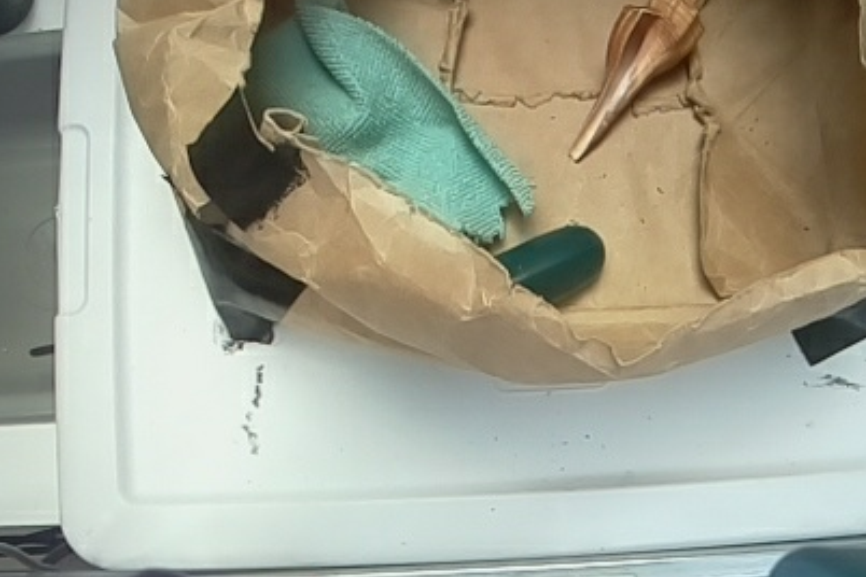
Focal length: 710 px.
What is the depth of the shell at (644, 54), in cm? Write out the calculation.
Real span ≈ 2.8 cm
Opposite edges: (615, 24), (663, 73)
Span in the image = sqrt((663 - 615)^2 + (73 - 24)^2) = 69 px
Depth = focal length * real span / span in the image = 710 * 2.8 / 69 = 28.8 cm
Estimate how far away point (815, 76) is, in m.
0.290
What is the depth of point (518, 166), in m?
0.295
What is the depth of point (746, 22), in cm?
29.3
